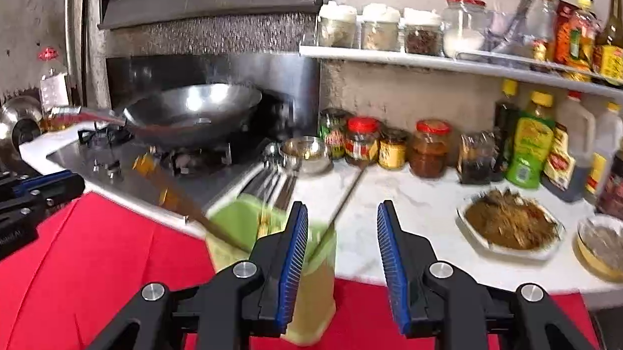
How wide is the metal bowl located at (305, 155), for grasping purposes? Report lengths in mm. 107 mm
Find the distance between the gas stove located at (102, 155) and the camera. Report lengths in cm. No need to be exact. 70 cm
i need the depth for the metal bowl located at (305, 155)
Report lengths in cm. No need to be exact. 72 cm
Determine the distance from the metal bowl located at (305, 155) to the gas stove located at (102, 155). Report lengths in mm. 610 mm
